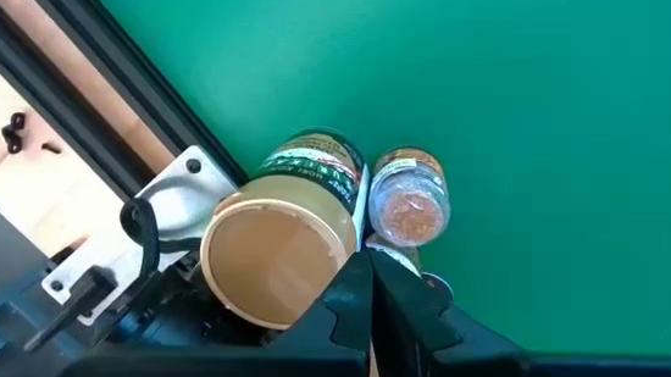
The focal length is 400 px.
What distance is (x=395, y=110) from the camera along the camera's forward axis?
0.746 ft

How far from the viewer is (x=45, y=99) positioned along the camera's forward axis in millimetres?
236

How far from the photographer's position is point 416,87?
8.71 inches

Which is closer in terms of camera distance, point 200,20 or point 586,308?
point 200,20

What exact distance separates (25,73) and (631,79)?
13.27 inches

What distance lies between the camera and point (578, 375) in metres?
0.03

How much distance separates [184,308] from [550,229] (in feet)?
0.70

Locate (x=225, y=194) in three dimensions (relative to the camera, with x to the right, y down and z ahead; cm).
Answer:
(-6.8, 0.4, 23.9)

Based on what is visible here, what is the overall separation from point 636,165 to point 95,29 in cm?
30.8

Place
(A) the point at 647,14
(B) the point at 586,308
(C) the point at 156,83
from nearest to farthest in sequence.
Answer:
(A) the point at 647,14 → (C) the point at 156,83 → (B) the point at 586,308

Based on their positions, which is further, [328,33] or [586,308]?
[586,308]

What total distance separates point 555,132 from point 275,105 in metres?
0.16

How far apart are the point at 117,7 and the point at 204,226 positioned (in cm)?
13.7

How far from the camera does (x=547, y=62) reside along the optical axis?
0.682ft

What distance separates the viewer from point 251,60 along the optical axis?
227mm

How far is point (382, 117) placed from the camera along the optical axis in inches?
9.05

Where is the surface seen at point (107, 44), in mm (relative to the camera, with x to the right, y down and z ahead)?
(-128, -81, 218)

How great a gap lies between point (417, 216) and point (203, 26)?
159 mm

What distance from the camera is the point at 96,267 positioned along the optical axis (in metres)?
0.28

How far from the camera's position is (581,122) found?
21.7 cm

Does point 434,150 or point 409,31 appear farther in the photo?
point 434,150

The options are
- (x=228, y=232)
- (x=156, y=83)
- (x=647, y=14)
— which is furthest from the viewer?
(x=156, y=83)

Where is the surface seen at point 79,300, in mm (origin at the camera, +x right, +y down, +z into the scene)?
(-185, 81, 273)
